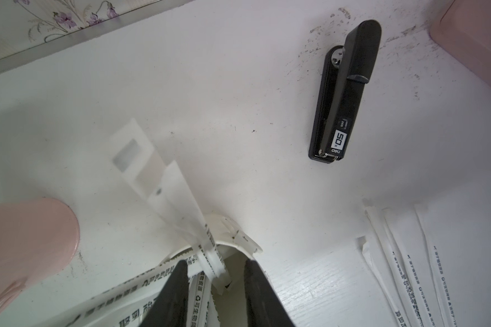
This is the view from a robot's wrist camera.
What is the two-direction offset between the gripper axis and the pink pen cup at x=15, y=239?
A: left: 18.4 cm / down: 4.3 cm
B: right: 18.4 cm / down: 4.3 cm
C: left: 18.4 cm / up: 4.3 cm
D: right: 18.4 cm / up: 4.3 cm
A
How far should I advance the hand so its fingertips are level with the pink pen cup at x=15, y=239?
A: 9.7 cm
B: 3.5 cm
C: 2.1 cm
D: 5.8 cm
D
